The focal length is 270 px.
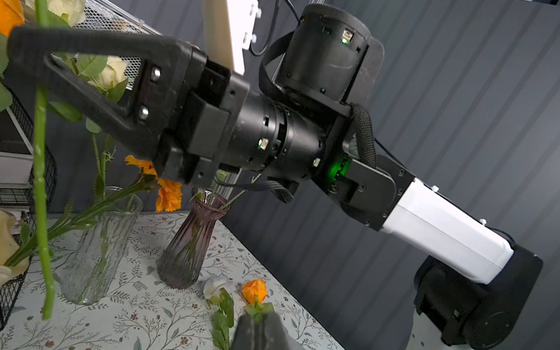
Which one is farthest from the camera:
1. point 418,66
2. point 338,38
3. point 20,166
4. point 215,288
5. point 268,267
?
point 268,267

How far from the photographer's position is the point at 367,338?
0.787m

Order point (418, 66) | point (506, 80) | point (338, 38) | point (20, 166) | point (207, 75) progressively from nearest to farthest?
point (207, 75) → point (338, 38) → point (20, 166) → point (506, 80) → point (418, 66)

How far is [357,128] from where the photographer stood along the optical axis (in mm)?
223

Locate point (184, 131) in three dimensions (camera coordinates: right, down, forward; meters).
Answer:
(-0.055, -0.023, 0.150)

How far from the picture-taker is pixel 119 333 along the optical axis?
454 mm

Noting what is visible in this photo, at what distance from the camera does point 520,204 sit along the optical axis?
0.661 meters

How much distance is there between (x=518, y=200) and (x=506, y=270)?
447 mm

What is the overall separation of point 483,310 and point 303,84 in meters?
0.306

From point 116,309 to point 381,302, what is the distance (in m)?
0.659

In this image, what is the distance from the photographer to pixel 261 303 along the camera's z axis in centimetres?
70.4

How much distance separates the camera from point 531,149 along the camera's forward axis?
66.0cm

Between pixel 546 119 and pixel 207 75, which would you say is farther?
pixel 546 119

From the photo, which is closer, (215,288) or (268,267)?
(215,288)

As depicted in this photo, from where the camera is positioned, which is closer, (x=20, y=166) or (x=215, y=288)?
(x=20, y=166)

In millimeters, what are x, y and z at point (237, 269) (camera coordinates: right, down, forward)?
(-129, 264, 801)

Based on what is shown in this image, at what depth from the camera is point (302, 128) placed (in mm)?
215

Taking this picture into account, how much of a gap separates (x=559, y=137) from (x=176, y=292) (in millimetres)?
899

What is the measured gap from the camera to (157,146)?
15.1 cm

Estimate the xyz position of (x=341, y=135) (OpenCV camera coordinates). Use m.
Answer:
(0.049, -0.030, 0.227)

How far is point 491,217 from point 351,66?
659mm

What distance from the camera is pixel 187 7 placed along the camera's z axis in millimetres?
607

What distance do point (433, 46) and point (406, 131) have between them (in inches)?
8.62
